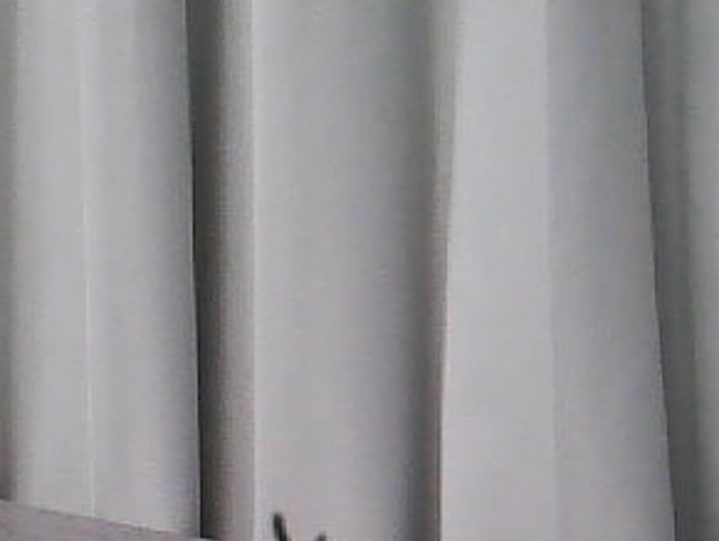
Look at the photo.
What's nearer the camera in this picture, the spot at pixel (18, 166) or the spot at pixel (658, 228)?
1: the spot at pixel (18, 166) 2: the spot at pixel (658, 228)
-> 2: the spot at pixel (658, 228)
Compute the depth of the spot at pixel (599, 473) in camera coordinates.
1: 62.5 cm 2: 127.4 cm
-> 1: 62.5 cm
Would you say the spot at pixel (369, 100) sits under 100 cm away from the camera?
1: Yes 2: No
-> 1: Yes
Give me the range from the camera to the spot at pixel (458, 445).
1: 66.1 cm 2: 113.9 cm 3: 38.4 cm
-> 1: 66.1 cm
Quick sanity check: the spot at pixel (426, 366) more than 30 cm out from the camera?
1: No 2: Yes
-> 2: Yes
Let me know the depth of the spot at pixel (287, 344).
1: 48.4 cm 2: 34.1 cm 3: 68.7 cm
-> 3: 68.7 cm
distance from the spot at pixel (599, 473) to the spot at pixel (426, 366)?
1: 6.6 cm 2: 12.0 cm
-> 2: 12.0 cm
